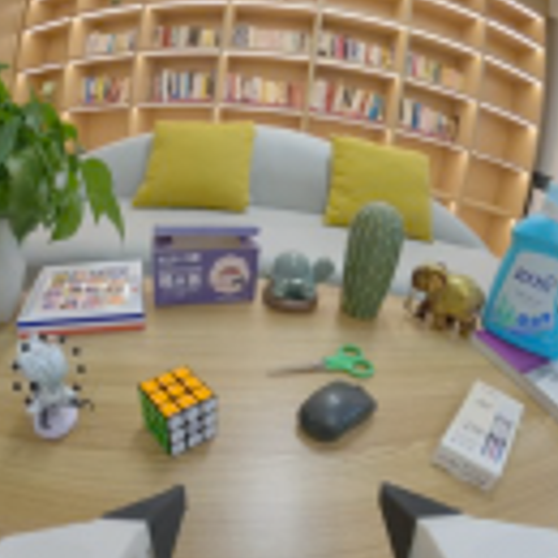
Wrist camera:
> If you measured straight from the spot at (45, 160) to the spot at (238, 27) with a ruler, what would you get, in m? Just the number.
2.232
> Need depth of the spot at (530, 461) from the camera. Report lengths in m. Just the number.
0.319
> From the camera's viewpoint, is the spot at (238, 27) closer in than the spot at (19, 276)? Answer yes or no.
no
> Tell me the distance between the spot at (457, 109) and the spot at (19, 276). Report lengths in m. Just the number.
2.902
